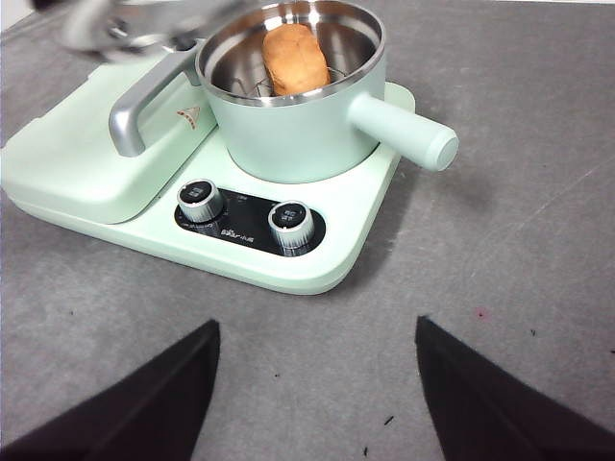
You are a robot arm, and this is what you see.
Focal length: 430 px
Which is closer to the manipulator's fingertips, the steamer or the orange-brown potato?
The steamer

